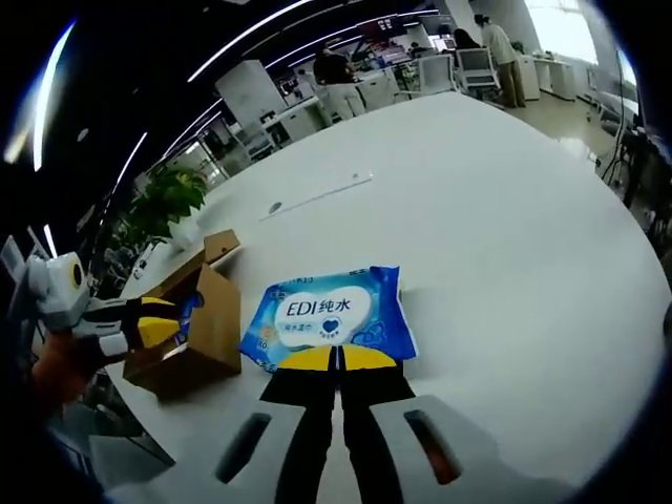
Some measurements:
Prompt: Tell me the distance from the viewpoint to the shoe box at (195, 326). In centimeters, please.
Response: Somewhere near 21.9 cm.

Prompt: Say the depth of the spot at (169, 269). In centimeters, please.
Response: I'd estimate 66.1 cm.

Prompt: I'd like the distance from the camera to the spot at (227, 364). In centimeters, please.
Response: About 23.2 cm from the camera.

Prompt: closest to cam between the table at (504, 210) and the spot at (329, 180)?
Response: I'd say the table at (504, 210).

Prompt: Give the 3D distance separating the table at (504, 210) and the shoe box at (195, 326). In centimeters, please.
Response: Estimated: 42.6 cm.

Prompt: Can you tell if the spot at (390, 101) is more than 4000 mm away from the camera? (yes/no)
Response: no

